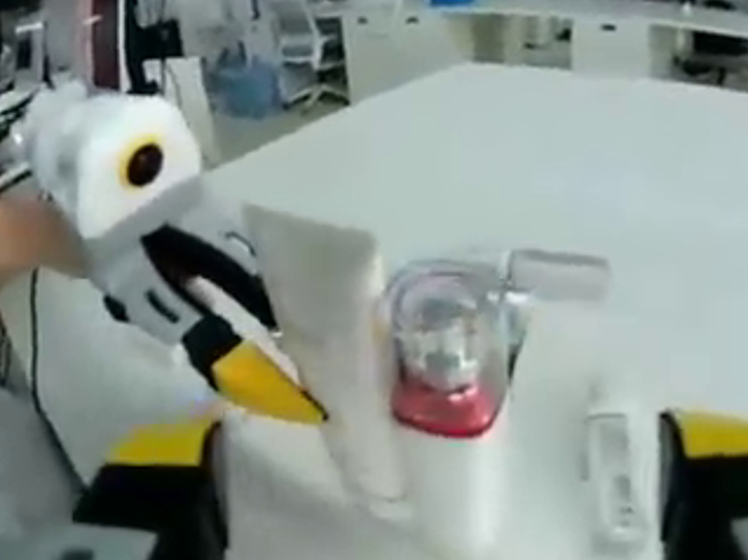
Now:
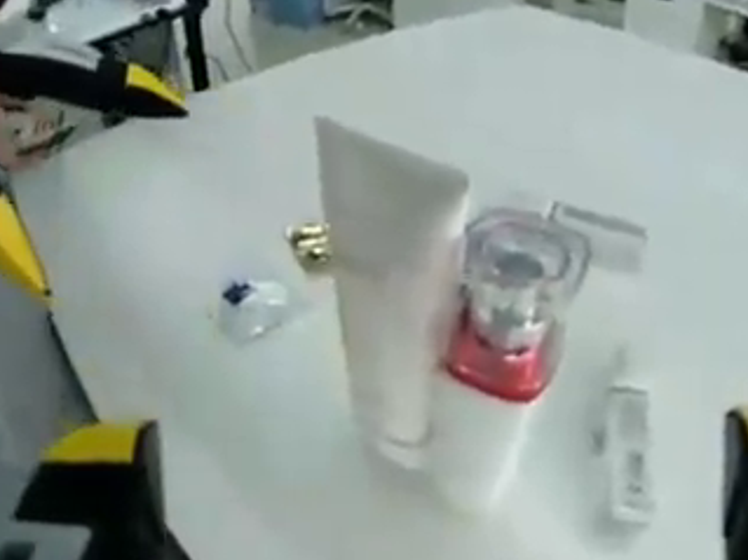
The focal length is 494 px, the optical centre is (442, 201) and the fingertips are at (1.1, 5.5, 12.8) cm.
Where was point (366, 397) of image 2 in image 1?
[343, 458]
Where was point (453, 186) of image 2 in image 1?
[364, 247]
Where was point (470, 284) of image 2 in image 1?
[402, 336]
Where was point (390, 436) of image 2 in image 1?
[375, 494]
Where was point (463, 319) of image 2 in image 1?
[401, 369]
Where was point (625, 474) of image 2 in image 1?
[613, 497]
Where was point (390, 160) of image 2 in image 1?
[308, 232]
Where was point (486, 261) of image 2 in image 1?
[410, 311]
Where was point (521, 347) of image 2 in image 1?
[462, 386]
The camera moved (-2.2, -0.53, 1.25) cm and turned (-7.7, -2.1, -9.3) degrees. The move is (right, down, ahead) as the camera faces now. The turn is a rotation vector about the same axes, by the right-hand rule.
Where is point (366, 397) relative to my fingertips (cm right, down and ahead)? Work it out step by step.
Match in image 1: (343, 458)
Lens distortion: too large to triangulate
Depth ≈ 20.9 cm
Right of the camera ≈ -3.4 cm
Down from the camera ≈ 8.9 cm
Offset = (right, down, depth) - fingertips = (-3.4, 8.9, 20.9) - (1.1, 5.5, 12.8) = (-4.5, 3.4, 8.1) cm
Is that point where the fingertips would close? no
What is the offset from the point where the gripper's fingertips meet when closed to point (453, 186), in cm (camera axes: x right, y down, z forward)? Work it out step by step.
Match in image 1: (364, 247)
Lens distortion: small
Corrected for the turn = (364, 247) rotated by (7.7, 2.1, 9.3) degrees = (382, 169)
Shift in x = 382 - 453 = -71 px
Pixels from centre = 382 - 442 = -60 px
Depth = (focal length · move right - pixels from centre · move ahead) / shift = (494 · (-2.2) - (-60) · 1.25) / (-71) = (-1086.8 - (-75)) / (-71) = -1011.8 / (-71) = 14.3 cm
Right of the camera = (x - centre x) · depth / focal length = (453 - 442) · 14.3 / 494 = 0.3 cm
Down from the camera = (y - centre y) · depth / focal length = (186 - 201) · 14.3 / 494 = -0.4 cm
Offset = (right, down, depth) - fingertips = (0.3, -0.4, 14.3) - (1.1, 5.5, 12.8) = (-0.8, -5.9, 1.5) cm
Is that point where the fingertips would close? no
